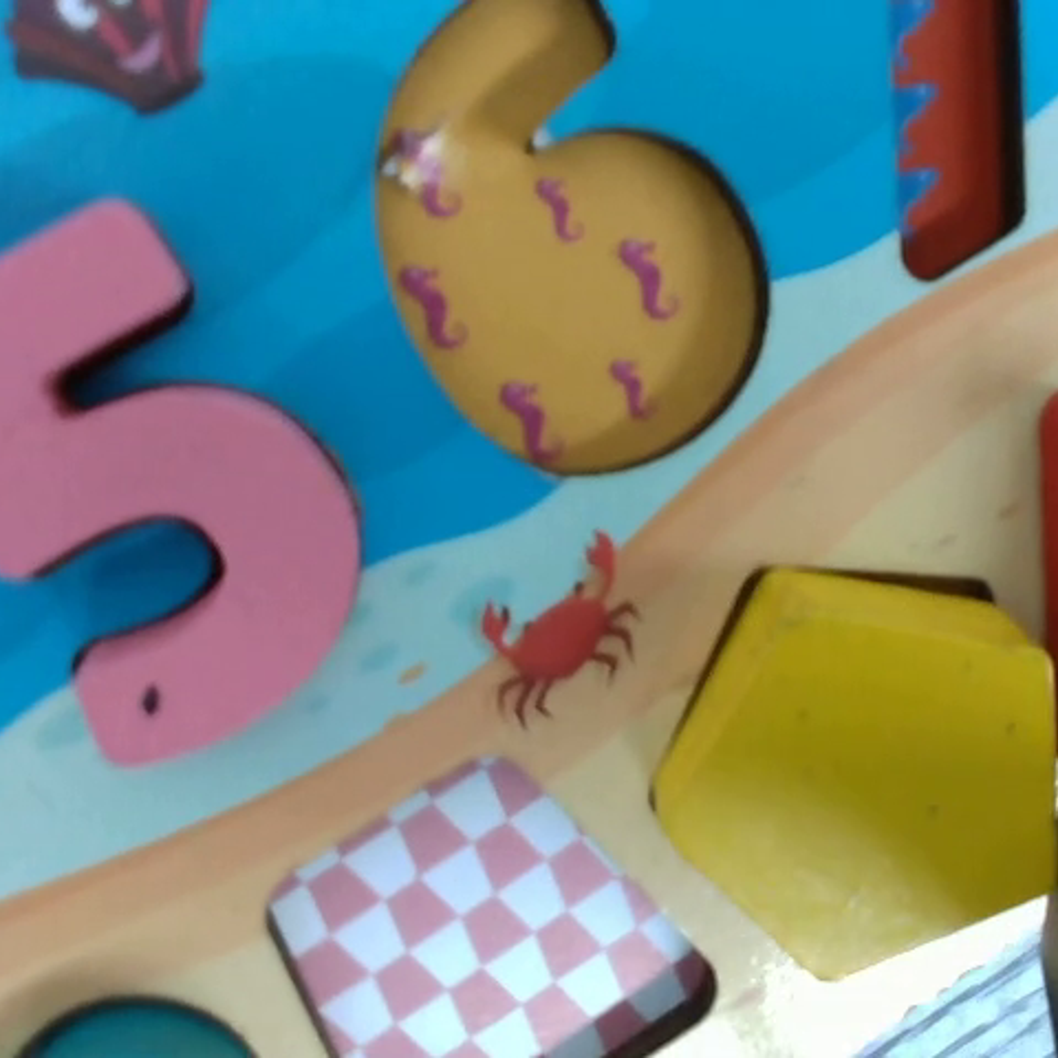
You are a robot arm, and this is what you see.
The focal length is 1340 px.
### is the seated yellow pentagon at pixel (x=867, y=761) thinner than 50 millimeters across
Yep.

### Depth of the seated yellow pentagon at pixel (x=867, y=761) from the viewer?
Roughly 11.0 centimeters.

